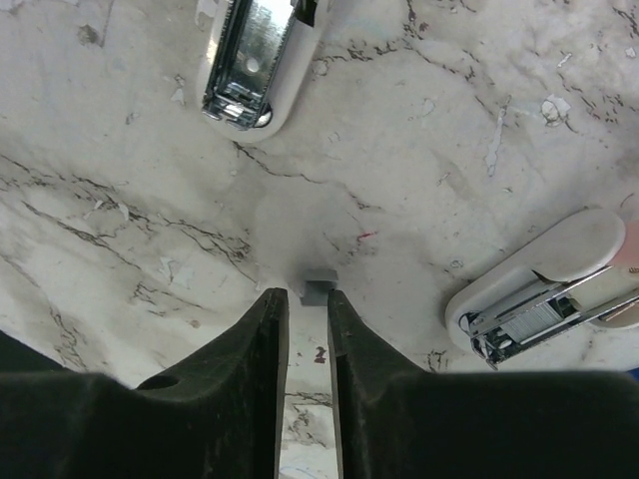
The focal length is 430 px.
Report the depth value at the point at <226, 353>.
around 88 millimeters

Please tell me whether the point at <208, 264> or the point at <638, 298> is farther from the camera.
the point at <208, 264>

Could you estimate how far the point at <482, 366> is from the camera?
around 171 millimeters

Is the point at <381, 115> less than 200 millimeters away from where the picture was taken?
yes

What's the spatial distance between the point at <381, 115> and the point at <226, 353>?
around 81 millimeters

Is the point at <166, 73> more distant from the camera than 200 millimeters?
no

